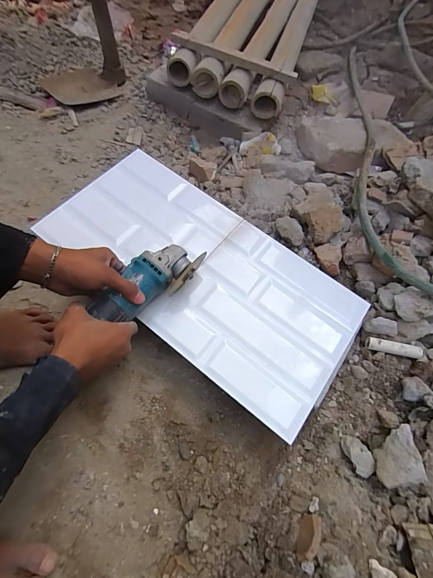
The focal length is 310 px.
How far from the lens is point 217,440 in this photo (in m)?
0.549

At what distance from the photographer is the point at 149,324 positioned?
0.525 meters

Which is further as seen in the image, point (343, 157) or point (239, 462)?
point (343, 157)

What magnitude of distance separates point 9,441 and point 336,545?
0.449m

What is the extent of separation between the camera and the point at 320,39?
125.0 centimetres

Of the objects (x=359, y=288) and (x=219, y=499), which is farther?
(x=359, y=288)

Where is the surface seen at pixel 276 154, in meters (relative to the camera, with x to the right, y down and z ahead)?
(0.171, -0.385, 0.877)

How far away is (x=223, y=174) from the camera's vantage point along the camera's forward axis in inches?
32.36

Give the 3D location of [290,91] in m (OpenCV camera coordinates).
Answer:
(0.251, -0.675, 1.040)

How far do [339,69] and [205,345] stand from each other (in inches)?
46.45

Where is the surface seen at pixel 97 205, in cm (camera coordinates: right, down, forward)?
(-24.3, -17.0, 60.9)

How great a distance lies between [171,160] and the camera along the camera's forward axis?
0.816 metres

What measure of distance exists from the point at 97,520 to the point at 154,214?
0.531 m

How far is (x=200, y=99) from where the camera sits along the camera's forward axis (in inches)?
33.66

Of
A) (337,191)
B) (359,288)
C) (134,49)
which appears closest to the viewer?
(359,288)

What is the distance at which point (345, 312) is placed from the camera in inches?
22.74

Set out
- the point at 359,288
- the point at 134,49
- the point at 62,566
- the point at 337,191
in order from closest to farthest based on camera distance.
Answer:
the point at 62,566 → the point at 359,288 → the point at 337,191 → the point at 134,49

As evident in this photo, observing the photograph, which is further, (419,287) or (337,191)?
(337,191)

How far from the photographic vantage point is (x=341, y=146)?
794mm

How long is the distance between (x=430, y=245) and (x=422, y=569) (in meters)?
0.517

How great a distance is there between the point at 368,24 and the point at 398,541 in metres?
1.771

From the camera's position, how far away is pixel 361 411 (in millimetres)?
564

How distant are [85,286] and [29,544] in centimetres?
36.0
